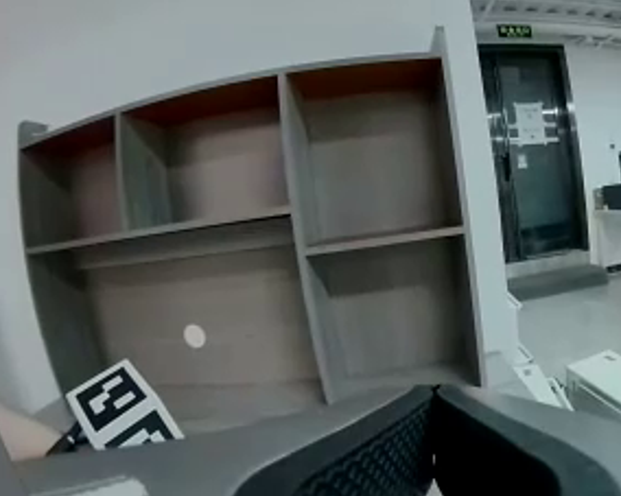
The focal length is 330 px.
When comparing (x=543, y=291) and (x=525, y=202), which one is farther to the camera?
(x=525, y=202)

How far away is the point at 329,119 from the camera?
593mm

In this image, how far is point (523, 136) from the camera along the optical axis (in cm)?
281.9

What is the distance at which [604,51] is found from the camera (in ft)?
7.464

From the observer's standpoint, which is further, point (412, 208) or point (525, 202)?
point (525, 202)

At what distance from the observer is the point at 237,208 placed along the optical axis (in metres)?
0.659

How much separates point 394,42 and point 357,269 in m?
0.441

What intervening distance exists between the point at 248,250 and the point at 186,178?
0.190 metres

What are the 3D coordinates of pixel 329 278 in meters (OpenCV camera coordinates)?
(0.033, 0.056, 0.624)

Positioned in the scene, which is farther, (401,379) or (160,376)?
(160,376)

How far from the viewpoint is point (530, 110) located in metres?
2.757

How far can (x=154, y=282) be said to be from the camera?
0.721 meters

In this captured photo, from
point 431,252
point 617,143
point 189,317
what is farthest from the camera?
point 617,143

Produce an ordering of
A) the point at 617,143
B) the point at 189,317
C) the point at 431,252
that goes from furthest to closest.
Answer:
the point at 617,143, the point at 189,317, the point at 431,252

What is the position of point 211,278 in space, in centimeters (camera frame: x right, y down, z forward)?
(-19.5, 6.0, 68.5)

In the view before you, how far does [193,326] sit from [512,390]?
0.615 meters

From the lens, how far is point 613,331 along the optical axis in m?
1.563

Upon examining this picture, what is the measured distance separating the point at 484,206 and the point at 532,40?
3489 millimetres

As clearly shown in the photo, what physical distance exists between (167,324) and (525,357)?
1386mm

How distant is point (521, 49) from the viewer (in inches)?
103.60

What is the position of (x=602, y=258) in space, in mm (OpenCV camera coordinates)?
(3002, 174, 2579)

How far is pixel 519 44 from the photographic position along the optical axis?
2.626 m

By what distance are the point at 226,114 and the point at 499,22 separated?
10.195ft
